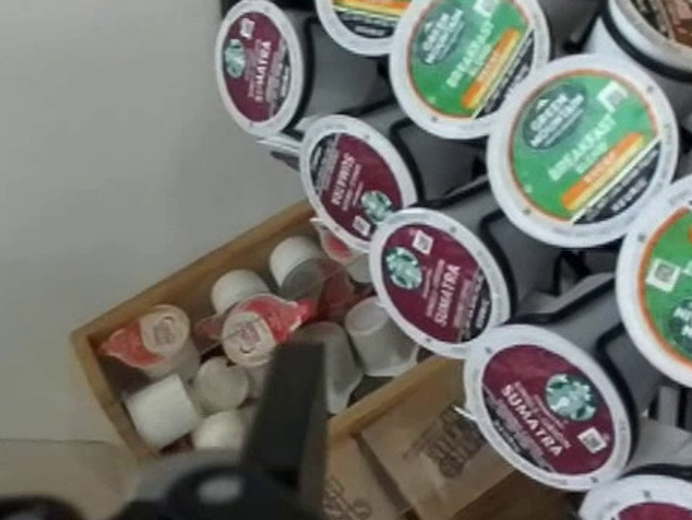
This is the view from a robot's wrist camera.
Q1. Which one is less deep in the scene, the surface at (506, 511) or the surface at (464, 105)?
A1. The surface at (464, 105)

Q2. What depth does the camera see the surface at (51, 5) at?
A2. 0.44 meters

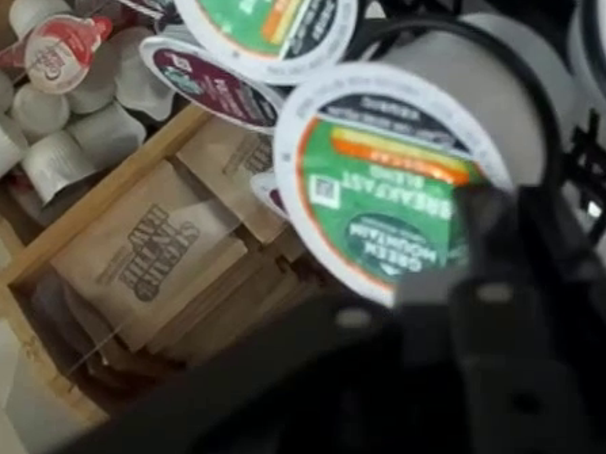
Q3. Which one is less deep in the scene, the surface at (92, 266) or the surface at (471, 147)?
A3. The surface at (471, 147)

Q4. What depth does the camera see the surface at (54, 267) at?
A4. 0.40 meters

